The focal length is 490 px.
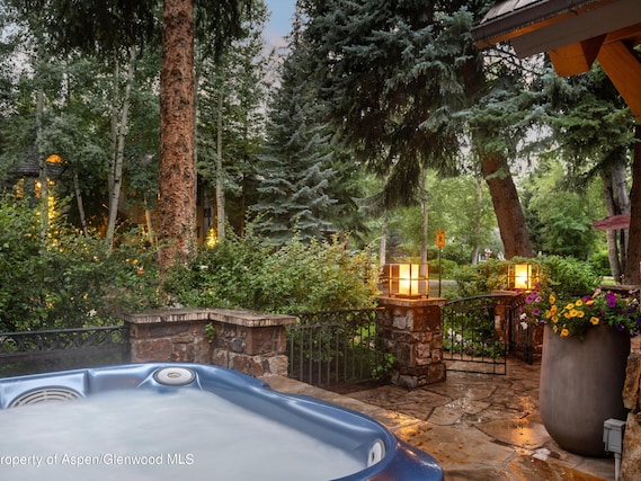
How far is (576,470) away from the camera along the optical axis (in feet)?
10.4

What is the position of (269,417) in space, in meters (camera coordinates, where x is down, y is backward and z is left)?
(1.06, -2.92, 0.30)

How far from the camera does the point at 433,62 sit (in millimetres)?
8860

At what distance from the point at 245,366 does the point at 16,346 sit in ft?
6.08

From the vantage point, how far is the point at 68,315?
4.16 metres

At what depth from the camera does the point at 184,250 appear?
6229mm

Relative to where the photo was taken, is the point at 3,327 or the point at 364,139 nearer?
the point at 3,327

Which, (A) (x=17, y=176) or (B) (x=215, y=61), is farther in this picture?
(A) (x=17, y=176)

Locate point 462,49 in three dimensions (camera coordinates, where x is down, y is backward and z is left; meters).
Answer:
(-3.51, -9.04, -2.60)

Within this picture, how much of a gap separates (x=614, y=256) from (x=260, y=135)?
1330 cm

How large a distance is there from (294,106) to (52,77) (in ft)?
24.4

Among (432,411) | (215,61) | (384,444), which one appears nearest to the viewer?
(384,444)

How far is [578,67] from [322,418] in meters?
3.18

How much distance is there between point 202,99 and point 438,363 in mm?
15823

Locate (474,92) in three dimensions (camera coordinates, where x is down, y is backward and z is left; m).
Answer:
(-2.87, -9.58, -3.00)

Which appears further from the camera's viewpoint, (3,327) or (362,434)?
(3,327)

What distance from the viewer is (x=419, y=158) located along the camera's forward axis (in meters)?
11.5

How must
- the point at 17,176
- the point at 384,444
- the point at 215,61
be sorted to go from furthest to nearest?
the point at 17,176
the point at 215,61
the point at 384,444

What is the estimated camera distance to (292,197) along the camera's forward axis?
14.9 m

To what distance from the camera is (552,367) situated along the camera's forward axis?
3.60m

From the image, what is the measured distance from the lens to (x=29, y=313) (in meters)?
3.99

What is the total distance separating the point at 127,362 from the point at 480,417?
10.4 ft

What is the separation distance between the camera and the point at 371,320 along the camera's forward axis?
570 cm
